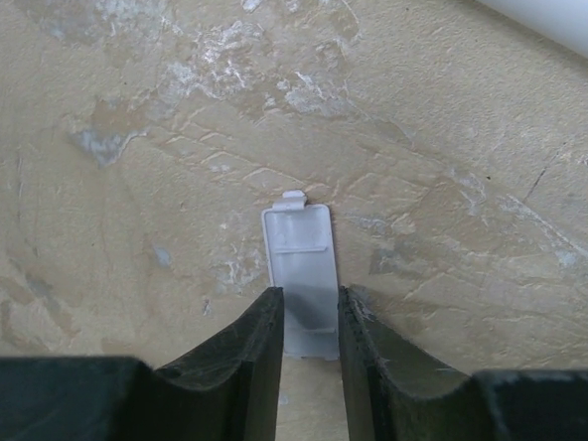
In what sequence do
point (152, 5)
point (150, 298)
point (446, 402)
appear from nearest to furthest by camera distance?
point (446, 402), point (152, 5), point (150, 298)

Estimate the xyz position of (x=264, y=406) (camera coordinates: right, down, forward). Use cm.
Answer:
(-0.6, 3.6, 8.4)

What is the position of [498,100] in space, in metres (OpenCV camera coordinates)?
(0.061, -0.036, 0.126)

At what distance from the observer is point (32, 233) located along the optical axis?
0.180 m

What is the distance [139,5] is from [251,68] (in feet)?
0.148

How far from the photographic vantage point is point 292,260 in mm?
153

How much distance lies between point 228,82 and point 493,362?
130 mm

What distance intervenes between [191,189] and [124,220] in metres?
0.031

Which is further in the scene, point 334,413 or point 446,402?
point 334,413

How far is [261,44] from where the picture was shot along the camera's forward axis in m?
0.141

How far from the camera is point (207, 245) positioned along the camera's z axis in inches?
6.34

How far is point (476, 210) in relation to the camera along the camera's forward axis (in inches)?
5.29

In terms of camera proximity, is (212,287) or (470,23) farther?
(212,287)

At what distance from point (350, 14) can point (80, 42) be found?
97mm

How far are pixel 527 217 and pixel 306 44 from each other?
89mm

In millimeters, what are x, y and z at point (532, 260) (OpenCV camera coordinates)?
(76, 13, 133)

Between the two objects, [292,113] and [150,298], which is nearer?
[292,113]

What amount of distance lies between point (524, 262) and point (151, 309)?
0.451 ft

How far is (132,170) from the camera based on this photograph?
0.162 metres

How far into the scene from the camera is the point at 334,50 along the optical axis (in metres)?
0.136

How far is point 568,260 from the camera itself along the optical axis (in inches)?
5.12

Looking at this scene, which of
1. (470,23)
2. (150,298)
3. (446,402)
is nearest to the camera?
(446,402)

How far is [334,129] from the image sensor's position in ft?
0.462
